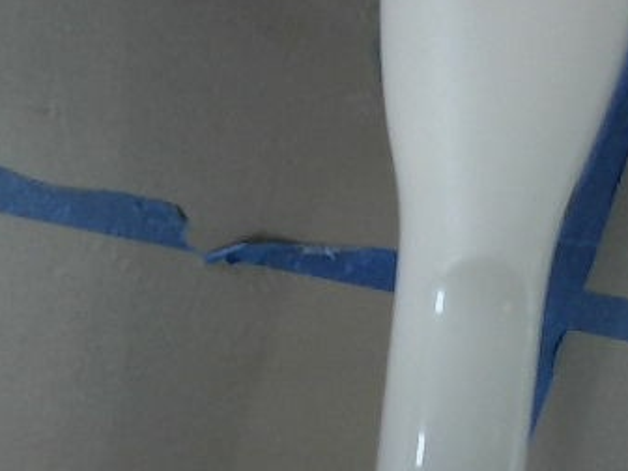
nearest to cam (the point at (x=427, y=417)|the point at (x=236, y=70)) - the point at (x=427, y=417)
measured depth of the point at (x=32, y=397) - 0.201 m
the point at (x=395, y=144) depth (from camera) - 0.131 m
